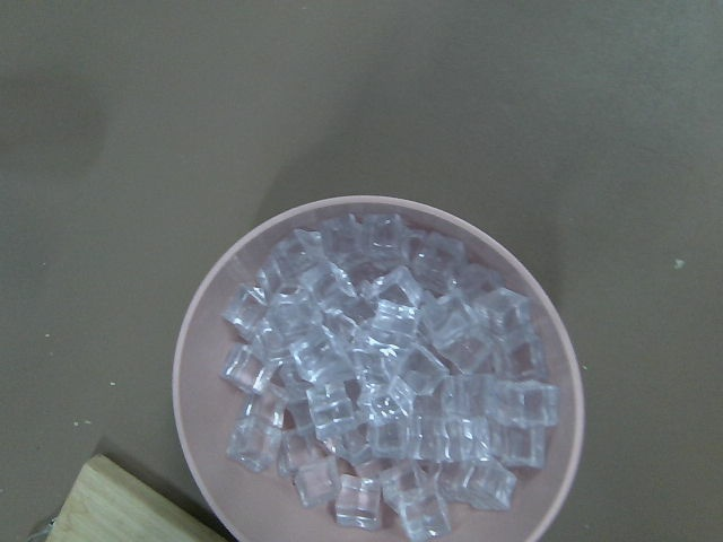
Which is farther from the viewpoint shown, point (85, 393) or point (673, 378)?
point (85, 393)

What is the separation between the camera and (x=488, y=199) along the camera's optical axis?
12.89 inches

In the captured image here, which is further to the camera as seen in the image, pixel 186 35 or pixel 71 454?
pixel 71 454

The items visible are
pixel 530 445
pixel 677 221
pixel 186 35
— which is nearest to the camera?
pixel 530 445

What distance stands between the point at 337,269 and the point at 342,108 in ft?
0.397

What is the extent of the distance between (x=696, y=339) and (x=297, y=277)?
0.786ft

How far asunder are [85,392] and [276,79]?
0.270 meters

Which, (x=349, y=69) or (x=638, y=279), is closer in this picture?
(x=638, y=279)

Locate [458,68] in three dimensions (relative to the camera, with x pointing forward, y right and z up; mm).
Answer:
(324, 59, 125)

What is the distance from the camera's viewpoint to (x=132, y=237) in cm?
37.5

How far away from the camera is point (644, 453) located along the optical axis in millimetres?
322

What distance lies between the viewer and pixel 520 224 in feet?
1.066

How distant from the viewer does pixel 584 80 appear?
31.1 centimetres

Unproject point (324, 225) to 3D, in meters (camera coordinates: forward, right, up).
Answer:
(0.272, -0.020, 0.023)

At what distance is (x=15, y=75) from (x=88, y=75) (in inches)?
2.41

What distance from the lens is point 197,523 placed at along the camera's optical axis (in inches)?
14.98

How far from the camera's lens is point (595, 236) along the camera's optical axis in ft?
1.042

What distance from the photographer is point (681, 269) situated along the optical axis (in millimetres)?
310

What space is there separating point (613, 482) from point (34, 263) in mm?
431

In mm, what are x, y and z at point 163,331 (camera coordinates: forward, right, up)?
(377, -144, -45)

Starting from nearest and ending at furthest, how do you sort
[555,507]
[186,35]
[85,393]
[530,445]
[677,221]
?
[555,507]
[530,445]
[677,221]
[186,35]
[85,393]

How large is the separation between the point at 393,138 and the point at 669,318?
0.201 m

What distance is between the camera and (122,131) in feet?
1.211
